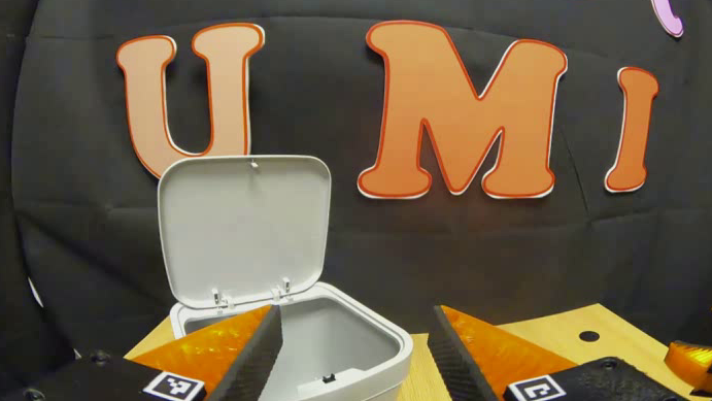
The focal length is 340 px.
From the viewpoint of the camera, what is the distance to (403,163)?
52.4 cm

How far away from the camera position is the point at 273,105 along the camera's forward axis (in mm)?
494

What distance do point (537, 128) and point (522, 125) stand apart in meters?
0.032

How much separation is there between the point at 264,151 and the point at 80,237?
483 millimetres

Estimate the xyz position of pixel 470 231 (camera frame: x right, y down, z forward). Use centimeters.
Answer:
(20.7, 6.8, 57.5)

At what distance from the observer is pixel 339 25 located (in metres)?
0.457

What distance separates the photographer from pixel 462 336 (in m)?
0.118

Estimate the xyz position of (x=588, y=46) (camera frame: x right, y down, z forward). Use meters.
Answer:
(0.467, -0.323, 0.464)

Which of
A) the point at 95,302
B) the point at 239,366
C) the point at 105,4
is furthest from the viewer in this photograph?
the point at 95,302

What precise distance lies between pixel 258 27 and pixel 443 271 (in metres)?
0.583

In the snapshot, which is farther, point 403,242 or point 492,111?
point 403,242

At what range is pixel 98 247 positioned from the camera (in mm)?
550

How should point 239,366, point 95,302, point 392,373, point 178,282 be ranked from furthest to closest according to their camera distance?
point 95,302
point 178,282
point 392,373
point 239,366

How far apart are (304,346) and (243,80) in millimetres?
487

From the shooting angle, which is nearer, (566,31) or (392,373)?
(392,373)

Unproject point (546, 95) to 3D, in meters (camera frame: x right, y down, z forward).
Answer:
(0.340, -0.199, 0.486)

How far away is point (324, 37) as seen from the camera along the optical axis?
46.3cm

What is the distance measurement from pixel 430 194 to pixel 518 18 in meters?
0.401

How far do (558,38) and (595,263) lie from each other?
57.5 centimetres

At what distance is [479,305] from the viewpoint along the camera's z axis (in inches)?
25.56

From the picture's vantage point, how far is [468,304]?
2.120ft

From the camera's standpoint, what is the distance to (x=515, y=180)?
53.7 cm

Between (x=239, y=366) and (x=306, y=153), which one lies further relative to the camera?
(x=306, y=153)
